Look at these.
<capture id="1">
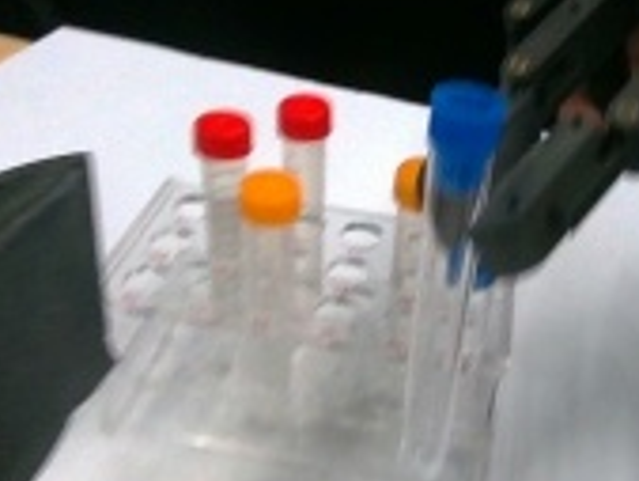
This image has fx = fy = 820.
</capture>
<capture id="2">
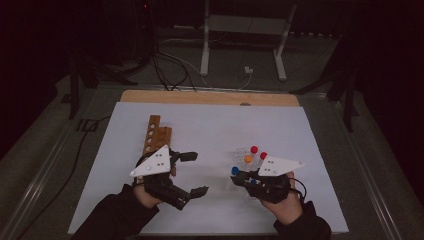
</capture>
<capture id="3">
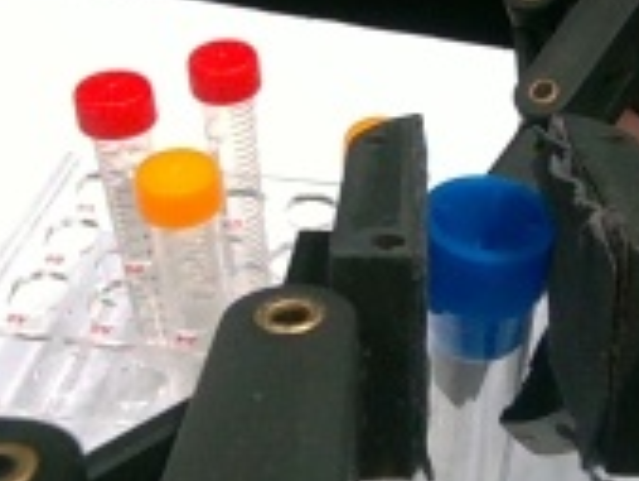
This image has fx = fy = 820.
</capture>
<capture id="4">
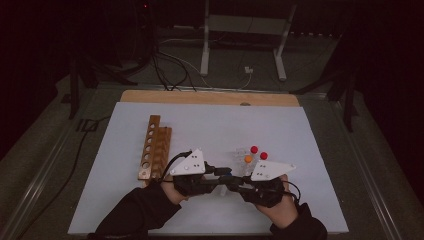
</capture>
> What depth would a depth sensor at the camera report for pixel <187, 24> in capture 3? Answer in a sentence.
Seen from the camera, pixel <187, 24> in capture 3 lies at a depth of 20 inches.
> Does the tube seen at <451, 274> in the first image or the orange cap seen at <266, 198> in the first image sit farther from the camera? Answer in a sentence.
Seen from the camera, of the tube seen at <451, 274> in the first image and the orange cap seen at <266, 198> in the first image the further one is the orange cap.
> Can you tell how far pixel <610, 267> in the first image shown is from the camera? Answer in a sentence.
Along the camera's viewing axis, pixel <610, 267> in the first image shown is 17 inches out.
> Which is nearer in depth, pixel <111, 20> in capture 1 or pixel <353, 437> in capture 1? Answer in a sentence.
Between pixel <353, 437> in capture 1 and pixel <111, 20> in capture 1, the nearer to the camera turns out to be pixel <353, 437> in capture 1.
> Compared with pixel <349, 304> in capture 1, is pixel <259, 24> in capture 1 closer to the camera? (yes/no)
No.
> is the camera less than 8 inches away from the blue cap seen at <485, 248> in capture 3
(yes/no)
Yes.
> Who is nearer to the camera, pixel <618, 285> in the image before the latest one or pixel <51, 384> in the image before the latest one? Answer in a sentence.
Checking pixel <618, 285> in the image before the latest one against pixel <51, 384> in the image before the latest one, the one with less depth is pixel <618, 285> in the image before the latest one.
